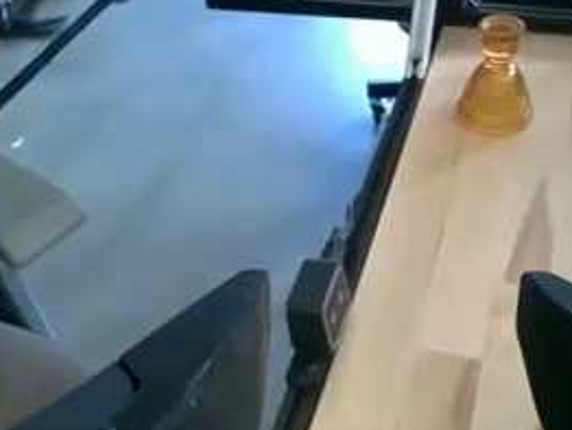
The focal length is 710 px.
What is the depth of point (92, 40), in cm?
269.9
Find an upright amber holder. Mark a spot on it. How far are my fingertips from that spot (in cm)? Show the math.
Where the fingertips would meet: at (408, 297), depth ≈ 10.9 cm
Upright amber holder: at (494, 77), depth ≈ 62.6 cm
Ahead = object depth - fingertip depth = 62.6 - 10.9 = 51.7 cm
Right of the fingertips ≈ 12.6 cm
Down from the fingertips ≈ -10.6 cm
Distance = sqrt(ahead^2 + right^2 + down^2) = sqrt(51.7^2 + 12.6^2 + (-10.6)^2) = 54.3 cm
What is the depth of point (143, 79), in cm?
244.2
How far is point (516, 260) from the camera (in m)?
0.52
